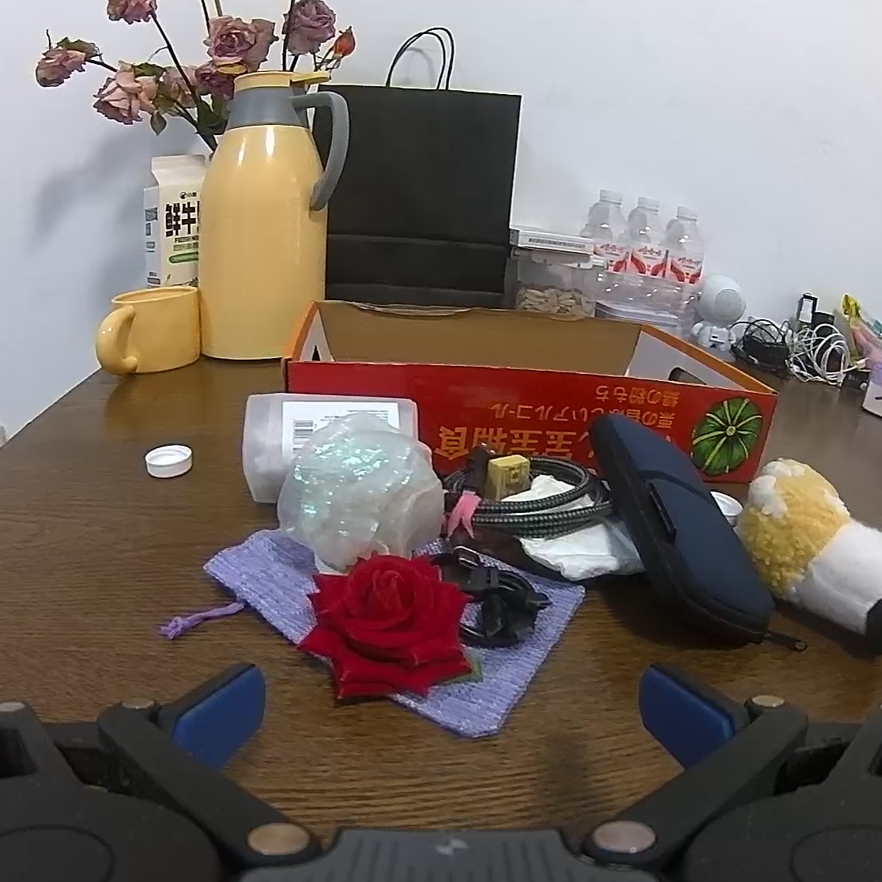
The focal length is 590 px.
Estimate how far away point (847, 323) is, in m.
0.835
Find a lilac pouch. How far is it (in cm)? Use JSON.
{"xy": [269, 569], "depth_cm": 24.5}
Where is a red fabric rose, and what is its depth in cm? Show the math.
Position in the image: (388, 620)
Edge pixels: (313, 628), (459, 622)
Size in pixels = √((459 - 313)² + (628 - 622)²) = 146 px
Physical size ≈ 5.2 cm
Depth = focal length · physical size / size in pixels = 590 · 5.2 / 146 = 21.0 cm
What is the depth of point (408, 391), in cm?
32.3
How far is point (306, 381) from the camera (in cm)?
31.0
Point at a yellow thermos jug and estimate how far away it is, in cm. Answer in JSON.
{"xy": [265, 188], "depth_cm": 48.6}
